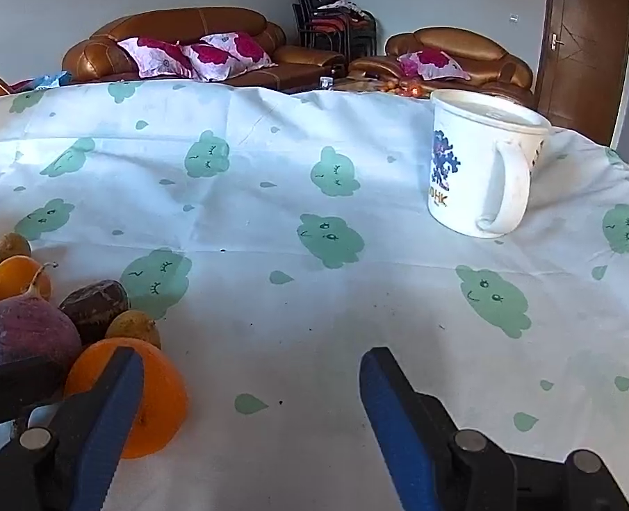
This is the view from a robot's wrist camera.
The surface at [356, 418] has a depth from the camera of 17.5cm.
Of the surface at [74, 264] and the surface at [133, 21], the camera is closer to the surface at [74, 264].
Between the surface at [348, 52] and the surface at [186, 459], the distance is 407.7cm.
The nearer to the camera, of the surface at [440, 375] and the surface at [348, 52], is the surface at [440, 375].
